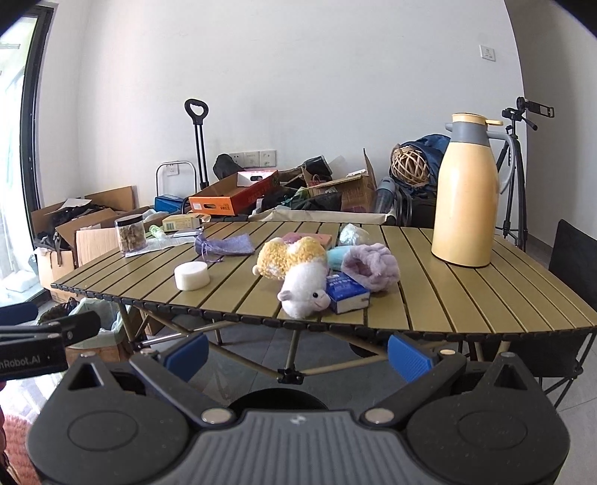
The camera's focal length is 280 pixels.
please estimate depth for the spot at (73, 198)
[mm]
Depth: 1531 mm.
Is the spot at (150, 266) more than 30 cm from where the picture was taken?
yep
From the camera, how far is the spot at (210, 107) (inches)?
It's 50.7 in away.
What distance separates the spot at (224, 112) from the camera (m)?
About 1.290 m from the camera.
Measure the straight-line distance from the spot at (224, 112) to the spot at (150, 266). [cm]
Around 112.1 cm, point to point.
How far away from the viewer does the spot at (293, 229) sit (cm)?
78.0 cm.
